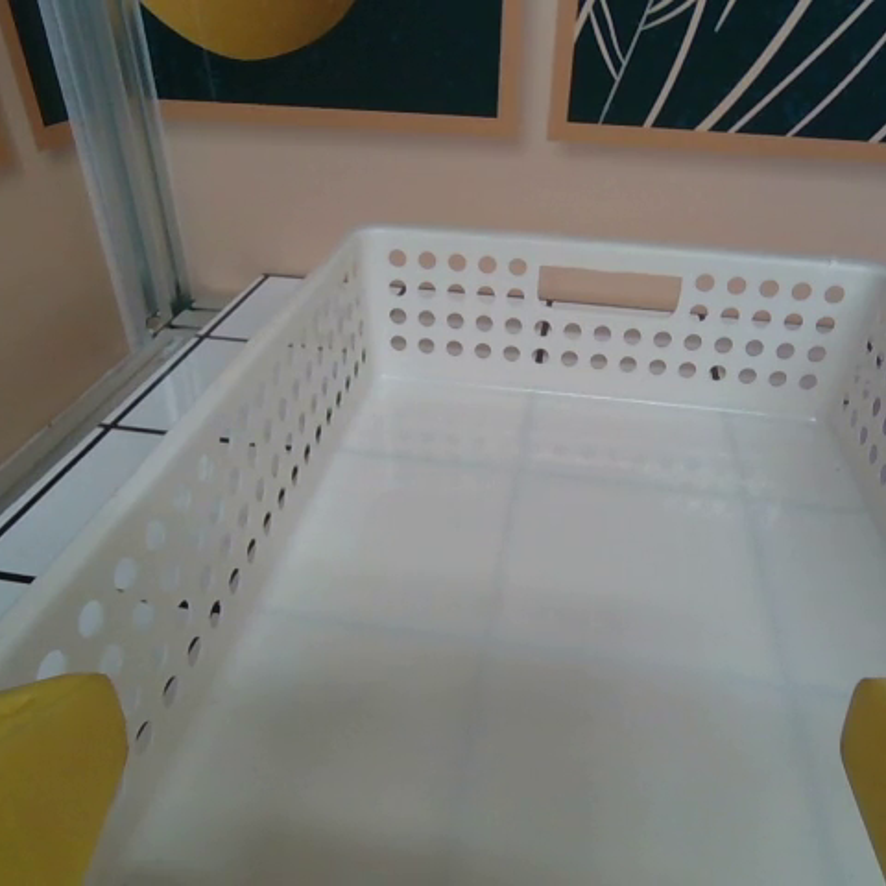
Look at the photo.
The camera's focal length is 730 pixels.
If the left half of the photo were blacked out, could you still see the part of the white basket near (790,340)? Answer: yes
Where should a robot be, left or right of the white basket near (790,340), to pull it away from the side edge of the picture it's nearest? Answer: left
